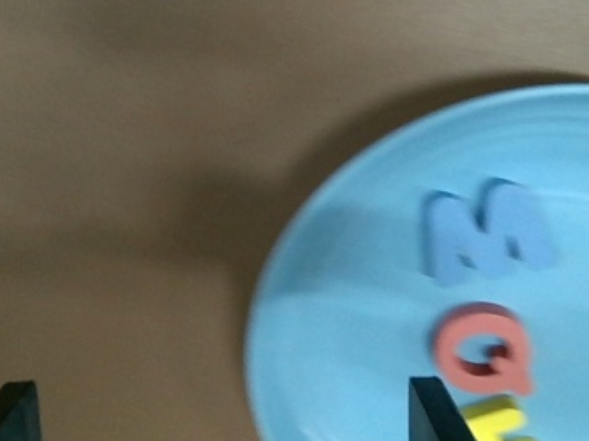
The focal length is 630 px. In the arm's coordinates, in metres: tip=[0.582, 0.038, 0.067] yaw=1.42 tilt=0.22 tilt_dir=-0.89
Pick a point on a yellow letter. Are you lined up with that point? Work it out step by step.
Yellow letter: at (500, 428)
Spot straight below the gripper: (252, 301)
Offset right in the picture ≈ 0.088 m
Offset up in the picture ≈ -0.054 m
Picture right, in the arm's axes = (cos(yaw), sin(yaw)) = (cos(1.42), sin(1.42)) = (0.150, 0.989)
Picture up, in the arm's axes = (-sin(yaw), cos(yaw)) = (-0.989, 0.150)
Move = offset right × picture right + offset up × picture up = 0.088 × (0.150, 0.989) + (-0.054) × (-0.989, 0.150) = (0.067, 0.079) m
Target = tip + move = (0.582, 0.038) + (0.067, 0.079) = (0.649, 0.117) m
Distance to move = √(0.067² + 0.079²) = 0.104 m
Lined up (within 0.02 m)? 0.104 ≥ 0.02, so no
